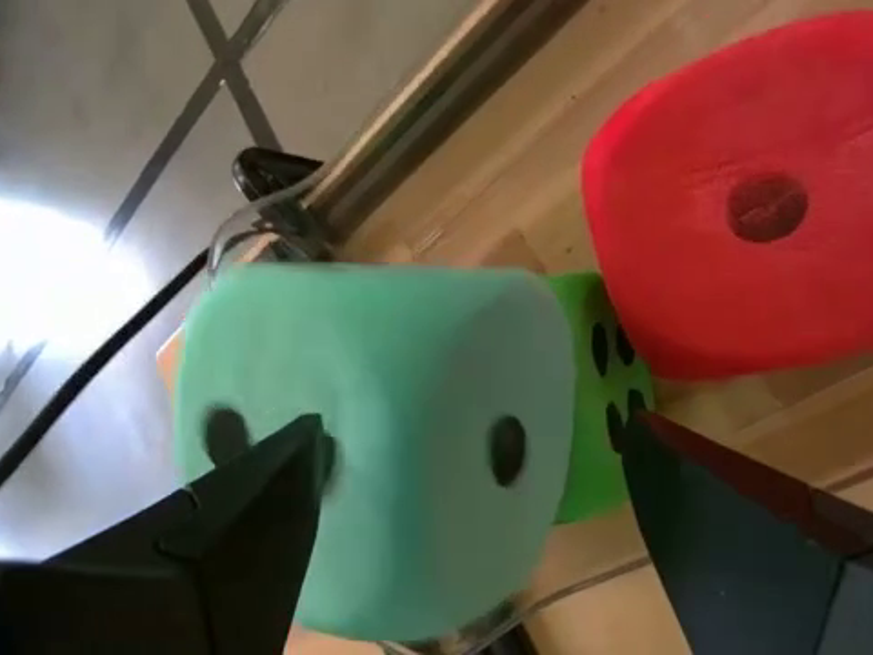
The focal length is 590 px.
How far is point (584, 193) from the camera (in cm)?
17.4
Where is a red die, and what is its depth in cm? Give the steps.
Pixel: (792, 201)
Edges: (736, 44), (827, 359)
Size in the image = √((827 - 736)² + (359 - 44)²) = 328 px
True size ≈ 7.8 cm
Depth = focal length × true size / size in the image = 590 × 7.8 / 328 = 14.0 cm
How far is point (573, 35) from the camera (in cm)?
24.2
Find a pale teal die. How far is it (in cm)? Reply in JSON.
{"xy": [381, 419], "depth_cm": 11.2}
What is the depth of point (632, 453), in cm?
10.2
